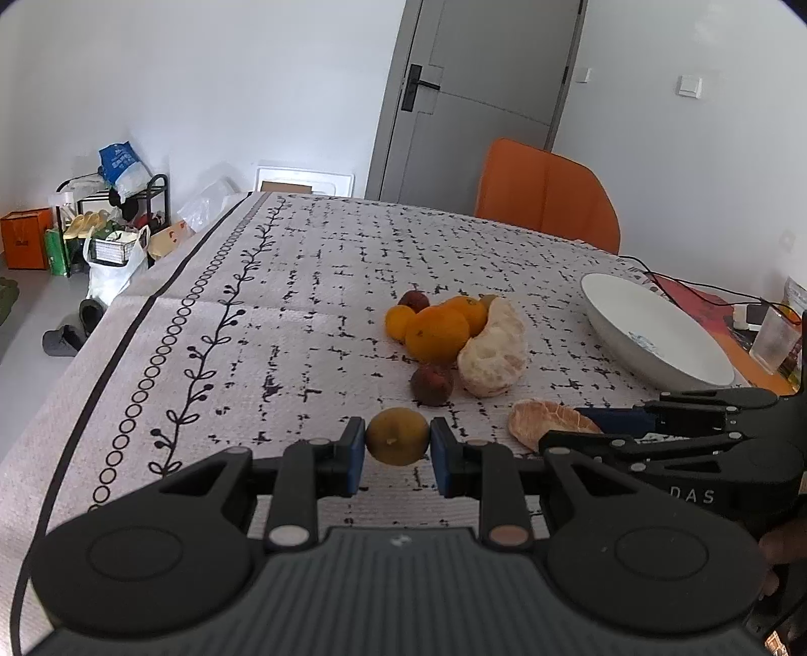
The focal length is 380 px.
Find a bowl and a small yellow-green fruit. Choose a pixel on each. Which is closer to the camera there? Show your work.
Bowl: pixel (651, 328), depth: about 37.8 cm
Small yellow-green fruit: pixel (397, 437), depth: about 13.7 cm
Depths: 13.7 < 37.8
Closer: small yellow-green fruit
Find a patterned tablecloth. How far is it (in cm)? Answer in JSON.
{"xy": [303, 283], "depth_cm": 29.9}
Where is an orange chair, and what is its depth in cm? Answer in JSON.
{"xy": [548, 195], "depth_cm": 88.6}
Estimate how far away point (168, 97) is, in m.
1.242
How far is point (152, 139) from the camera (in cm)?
134.4
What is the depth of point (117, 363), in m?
0.185
